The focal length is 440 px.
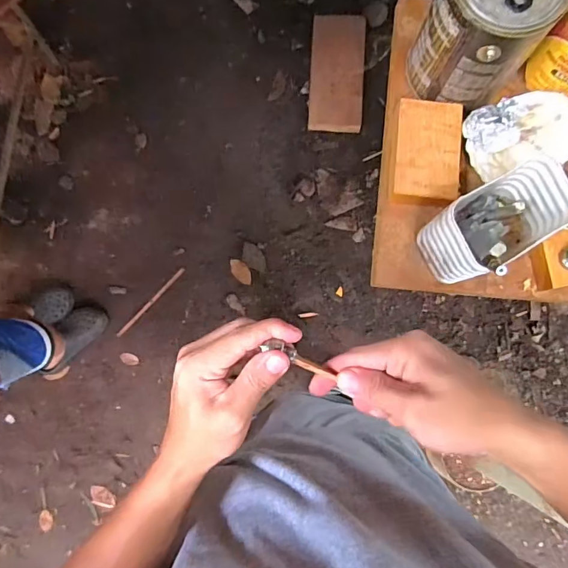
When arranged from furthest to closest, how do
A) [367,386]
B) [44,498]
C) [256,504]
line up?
[44,498]
[256,504]
[367,386]

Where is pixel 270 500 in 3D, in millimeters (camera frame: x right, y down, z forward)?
(-10, 176, 338)

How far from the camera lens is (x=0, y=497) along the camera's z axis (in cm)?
137.4

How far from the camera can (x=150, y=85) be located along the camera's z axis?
165.8cm

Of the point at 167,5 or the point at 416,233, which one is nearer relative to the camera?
the point at 416,233

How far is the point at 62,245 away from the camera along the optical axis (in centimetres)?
152.5

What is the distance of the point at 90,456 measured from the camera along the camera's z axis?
1.447 m

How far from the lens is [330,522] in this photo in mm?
286

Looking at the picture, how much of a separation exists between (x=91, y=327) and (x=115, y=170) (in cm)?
55.9

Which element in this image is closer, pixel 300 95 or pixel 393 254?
pixel 393 254

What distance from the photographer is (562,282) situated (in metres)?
0.699

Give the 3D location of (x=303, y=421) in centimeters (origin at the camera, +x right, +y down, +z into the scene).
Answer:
(2.4, 16.5, 50.3)

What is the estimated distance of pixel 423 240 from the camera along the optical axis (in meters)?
0.702

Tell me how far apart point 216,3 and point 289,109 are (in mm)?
483

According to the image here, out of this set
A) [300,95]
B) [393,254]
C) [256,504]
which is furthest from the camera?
[300,95]

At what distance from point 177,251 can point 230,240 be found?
187mm

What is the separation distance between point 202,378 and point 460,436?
0.173 meters

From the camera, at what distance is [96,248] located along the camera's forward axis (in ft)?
4.997

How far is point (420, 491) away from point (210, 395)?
22.7cm

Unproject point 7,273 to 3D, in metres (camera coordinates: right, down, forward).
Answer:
(-0.883, -0.024, 1.427)

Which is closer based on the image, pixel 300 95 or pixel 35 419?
pixel 35 419

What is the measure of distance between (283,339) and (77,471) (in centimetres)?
144.4

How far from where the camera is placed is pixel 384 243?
748 mm
